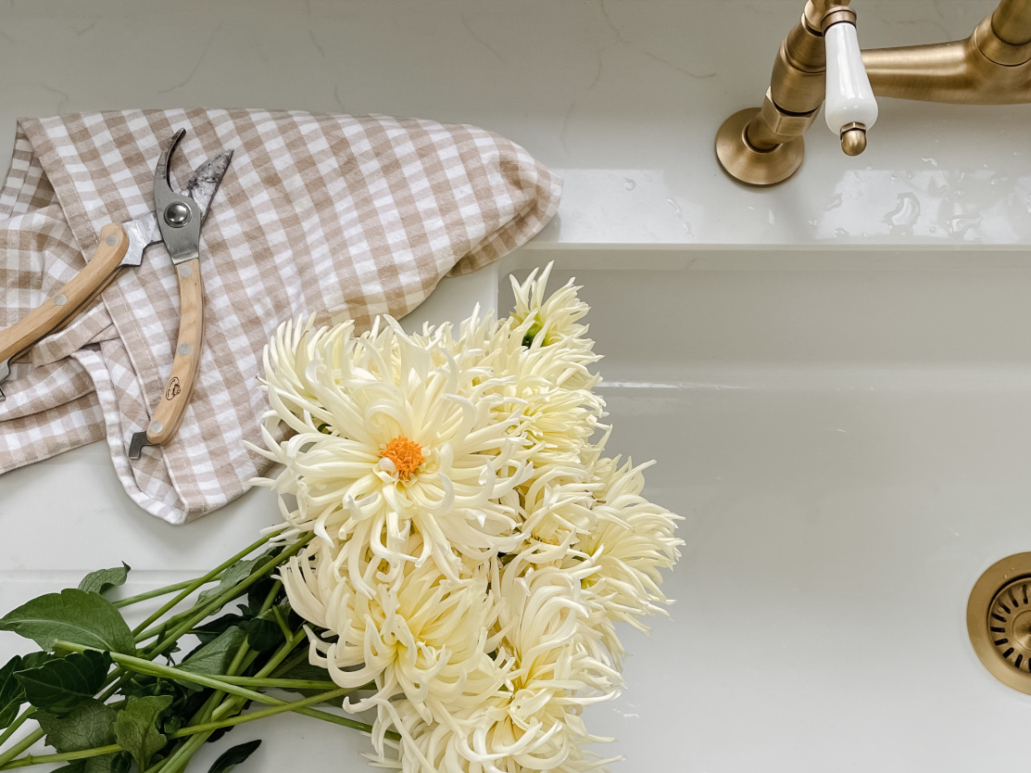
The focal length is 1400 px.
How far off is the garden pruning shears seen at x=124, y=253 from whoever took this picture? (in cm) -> Around 91.0 cm.
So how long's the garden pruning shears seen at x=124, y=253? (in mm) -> Around 215 mm.
